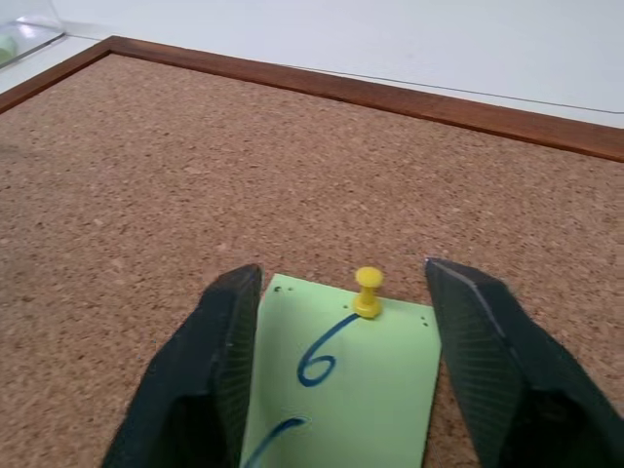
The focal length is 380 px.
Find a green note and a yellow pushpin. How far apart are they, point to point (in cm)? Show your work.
Green note: pixel (340, 375), depth ~ 9.5 cm
Yellow pushpin: pixel (368, 291), depth ~ 10.0 cm
Gap in the image plane ~ 2.2 cm
Depth gap = 10.0 - 9.5 = 0.5 cm
Distance = sqrt(gap in the image plane**2 + depth gap**2) = sqrt(2.2**2 + 0.5**2) = 2.3 cm
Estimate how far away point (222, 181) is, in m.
0.151
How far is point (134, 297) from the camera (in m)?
0.118
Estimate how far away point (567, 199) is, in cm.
12.6
